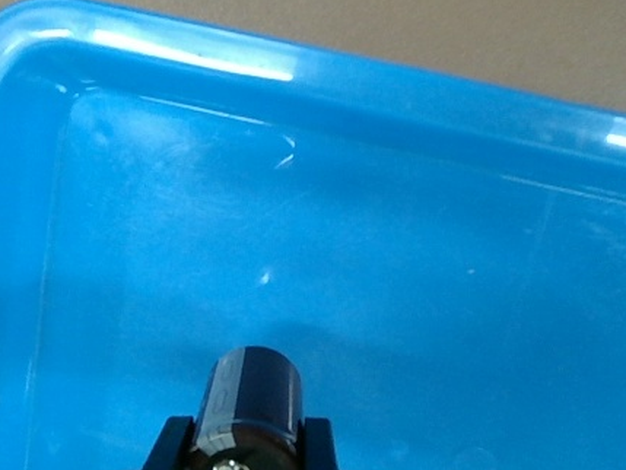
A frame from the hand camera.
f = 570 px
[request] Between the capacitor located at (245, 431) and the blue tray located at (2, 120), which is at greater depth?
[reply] the blue tray
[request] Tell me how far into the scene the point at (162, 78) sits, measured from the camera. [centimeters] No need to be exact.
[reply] ~17 cm
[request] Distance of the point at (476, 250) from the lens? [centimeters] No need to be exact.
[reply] ~20 cm
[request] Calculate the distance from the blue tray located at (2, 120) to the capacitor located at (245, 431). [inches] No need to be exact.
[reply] ~5 in
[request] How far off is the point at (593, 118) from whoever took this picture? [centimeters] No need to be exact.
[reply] ~16 cm
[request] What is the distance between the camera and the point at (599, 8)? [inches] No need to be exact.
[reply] ~7 in
